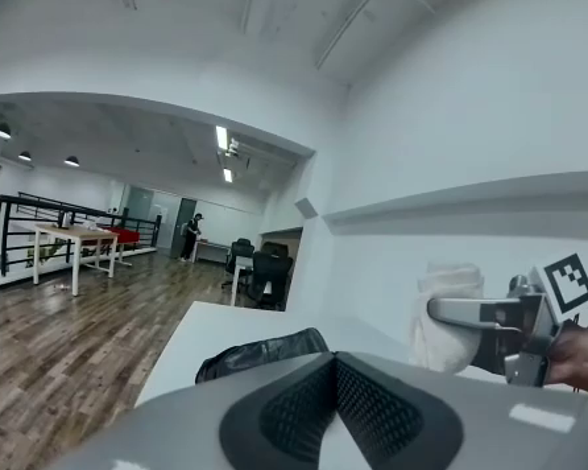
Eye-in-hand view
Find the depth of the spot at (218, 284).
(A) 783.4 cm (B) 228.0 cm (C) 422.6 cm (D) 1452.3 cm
(C)
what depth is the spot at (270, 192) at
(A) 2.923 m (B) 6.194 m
(B)
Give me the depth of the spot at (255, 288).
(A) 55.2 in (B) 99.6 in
(B)
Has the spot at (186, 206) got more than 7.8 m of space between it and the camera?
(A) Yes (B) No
(B)
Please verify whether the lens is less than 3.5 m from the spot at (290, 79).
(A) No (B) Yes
(B)
